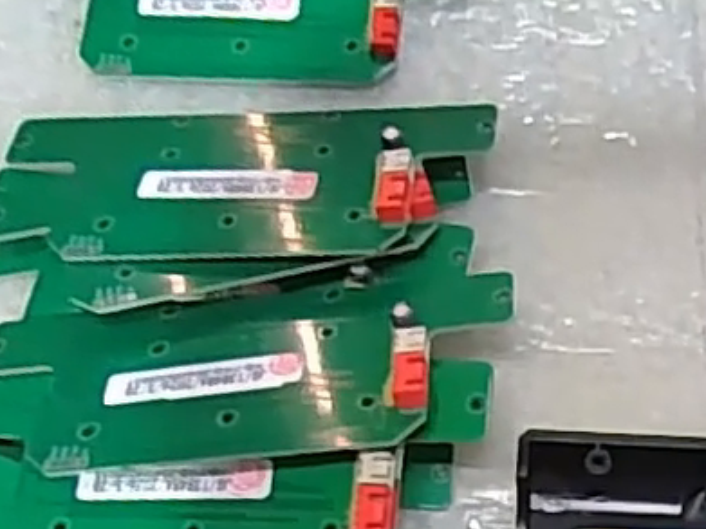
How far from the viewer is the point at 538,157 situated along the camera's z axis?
12.87 inches

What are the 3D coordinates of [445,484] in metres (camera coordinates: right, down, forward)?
(0.024, 0.057, 0.281)

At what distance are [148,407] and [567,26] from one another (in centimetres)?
17.4

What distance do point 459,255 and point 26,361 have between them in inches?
4.54

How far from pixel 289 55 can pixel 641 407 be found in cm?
15.4

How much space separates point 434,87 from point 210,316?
0.327 ft

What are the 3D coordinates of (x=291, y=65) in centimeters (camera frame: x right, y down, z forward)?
(-1.6, -5.9, 35.0)

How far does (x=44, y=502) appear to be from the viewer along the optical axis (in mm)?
281

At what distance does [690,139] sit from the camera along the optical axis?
1.051ft

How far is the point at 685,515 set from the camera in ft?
0.872

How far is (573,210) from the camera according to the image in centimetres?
31.8

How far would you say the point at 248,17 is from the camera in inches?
14.11

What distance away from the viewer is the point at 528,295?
30.5 cm

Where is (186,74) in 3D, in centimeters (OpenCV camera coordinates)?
(-4.7, -5.6, 35.6)

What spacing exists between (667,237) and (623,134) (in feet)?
0.124

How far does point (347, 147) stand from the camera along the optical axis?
311 millimetres

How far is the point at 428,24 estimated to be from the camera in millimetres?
352
